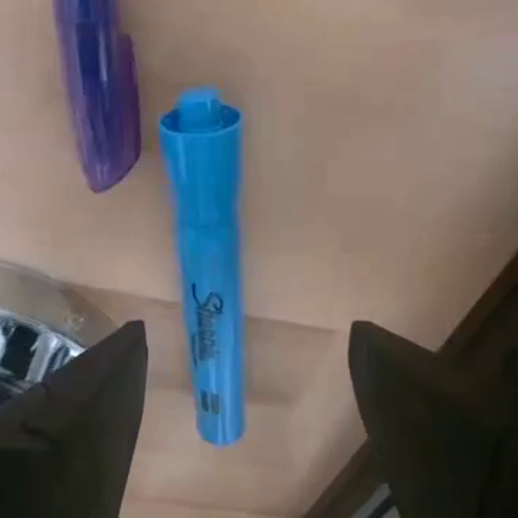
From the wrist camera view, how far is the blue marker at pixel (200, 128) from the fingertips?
around 4.9cm

